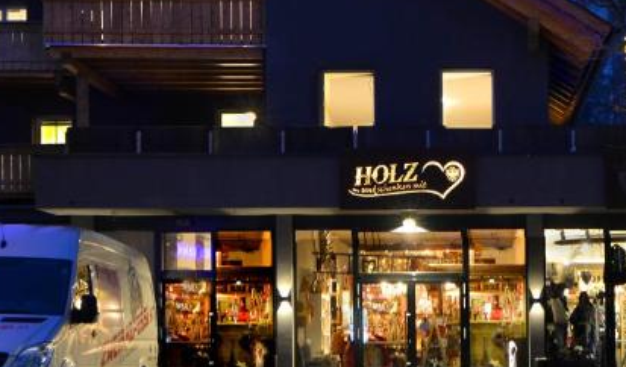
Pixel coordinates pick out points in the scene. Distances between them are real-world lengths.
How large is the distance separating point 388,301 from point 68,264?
39.1 ft

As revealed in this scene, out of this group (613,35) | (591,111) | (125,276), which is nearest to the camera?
(125,276)

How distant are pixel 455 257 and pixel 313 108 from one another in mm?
3703

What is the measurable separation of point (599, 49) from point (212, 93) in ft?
29.0

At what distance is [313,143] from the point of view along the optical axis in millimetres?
30170

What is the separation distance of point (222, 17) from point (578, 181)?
7.12m

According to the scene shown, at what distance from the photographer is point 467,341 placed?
31313 mm

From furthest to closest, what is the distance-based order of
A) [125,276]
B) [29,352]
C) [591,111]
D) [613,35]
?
[591,111]
[613,35]
[125,276]
[29,352]

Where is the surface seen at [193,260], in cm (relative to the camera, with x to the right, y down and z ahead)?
(-215, 137, 3176)

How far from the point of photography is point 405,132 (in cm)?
3034

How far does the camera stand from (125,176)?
30043 mm

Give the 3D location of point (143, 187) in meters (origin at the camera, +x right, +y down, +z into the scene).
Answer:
(-2.89, 0.06, 29.98)

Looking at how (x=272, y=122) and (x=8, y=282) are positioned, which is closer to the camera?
(x=8, y=282)

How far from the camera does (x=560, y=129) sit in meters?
29.8

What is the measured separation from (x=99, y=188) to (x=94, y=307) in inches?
396

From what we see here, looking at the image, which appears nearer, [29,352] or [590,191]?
[29,352]

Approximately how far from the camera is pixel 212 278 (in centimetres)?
3163

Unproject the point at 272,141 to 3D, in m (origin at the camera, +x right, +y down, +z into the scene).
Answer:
(-0.70, -0.72, 30.11)

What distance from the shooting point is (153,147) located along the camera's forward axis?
1186 inches

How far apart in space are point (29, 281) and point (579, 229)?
1373 cm

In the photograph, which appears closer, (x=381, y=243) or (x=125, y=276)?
(x=125, y=276)

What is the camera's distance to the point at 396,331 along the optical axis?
3144 centimetres

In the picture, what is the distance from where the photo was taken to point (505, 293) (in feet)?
103
